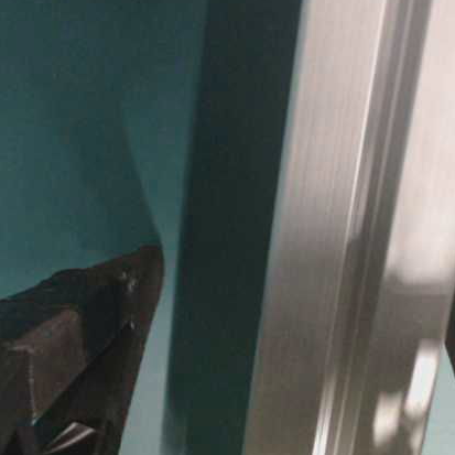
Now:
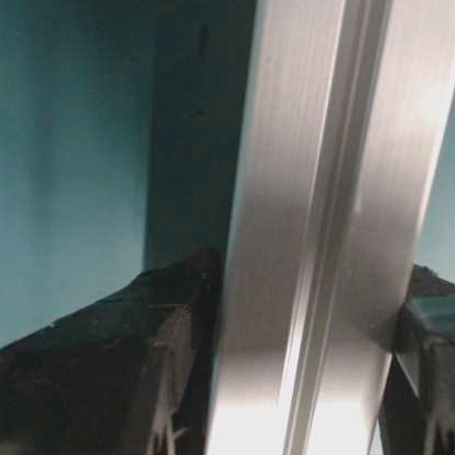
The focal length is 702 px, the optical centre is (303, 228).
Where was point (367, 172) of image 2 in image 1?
moved
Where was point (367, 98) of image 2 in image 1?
moved
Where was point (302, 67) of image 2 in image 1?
moved
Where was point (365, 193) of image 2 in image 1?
moved
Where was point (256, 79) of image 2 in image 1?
moved
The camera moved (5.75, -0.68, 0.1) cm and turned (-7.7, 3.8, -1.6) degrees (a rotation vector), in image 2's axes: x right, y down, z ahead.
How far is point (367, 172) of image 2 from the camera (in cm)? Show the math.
Match in image 1: it moved, so can't triangulate
Depth ≈ 11.0 cm
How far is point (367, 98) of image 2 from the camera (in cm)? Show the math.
Match in image 1: it moved, so can't triangulate
Depth ≈ 10.7 cm
